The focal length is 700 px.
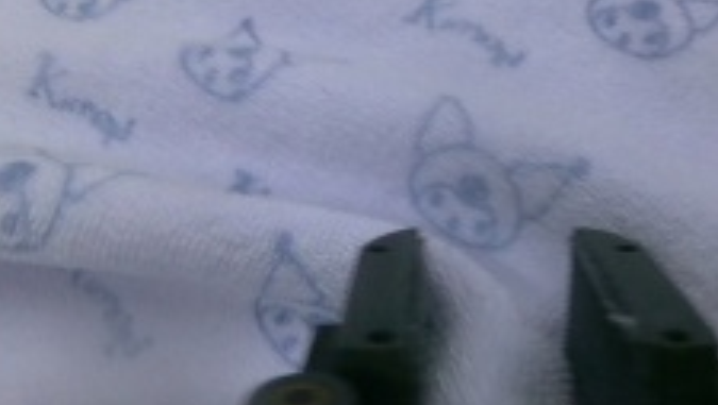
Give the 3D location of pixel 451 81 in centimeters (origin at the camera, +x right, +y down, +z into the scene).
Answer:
(1.8, -2.3, 13.5)

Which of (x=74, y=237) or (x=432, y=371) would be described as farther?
(x=74, y=237)

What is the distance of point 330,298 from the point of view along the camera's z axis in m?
0.108

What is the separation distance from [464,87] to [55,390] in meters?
0.090

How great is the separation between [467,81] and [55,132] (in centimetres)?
8.7

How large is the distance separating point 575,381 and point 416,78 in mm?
70

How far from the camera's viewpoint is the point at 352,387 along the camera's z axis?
0.242 feet

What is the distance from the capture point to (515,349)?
0.318ft

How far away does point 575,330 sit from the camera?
90mm

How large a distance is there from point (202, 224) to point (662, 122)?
8.1cm

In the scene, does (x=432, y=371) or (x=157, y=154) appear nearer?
(x=432, y=371)

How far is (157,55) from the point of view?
6.18 inches

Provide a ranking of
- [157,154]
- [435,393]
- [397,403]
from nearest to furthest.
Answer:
[397,403], [435,393], [157,154]

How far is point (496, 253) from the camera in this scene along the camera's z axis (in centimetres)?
11.3

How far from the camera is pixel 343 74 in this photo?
140 millimetres

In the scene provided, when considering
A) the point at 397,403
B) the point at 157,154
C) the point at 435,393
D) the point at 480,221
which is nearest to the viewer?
the point at 397,403

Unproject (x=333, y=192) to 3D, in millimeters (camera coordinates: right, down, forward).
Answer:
(-4, -2, 129)

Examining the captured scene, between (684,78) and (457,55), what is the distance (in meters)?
0.044

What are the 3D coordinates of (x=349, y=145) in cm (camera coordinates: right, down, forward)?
(-0.1, -1.0, 13.0)

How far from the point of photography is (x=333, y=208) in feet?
0.415

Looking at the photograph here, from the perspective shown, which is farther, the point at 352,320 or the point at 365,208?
the point at 365,208

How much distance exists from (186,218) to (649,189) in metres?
0.075

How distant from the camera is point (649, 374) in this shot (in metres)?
0.068
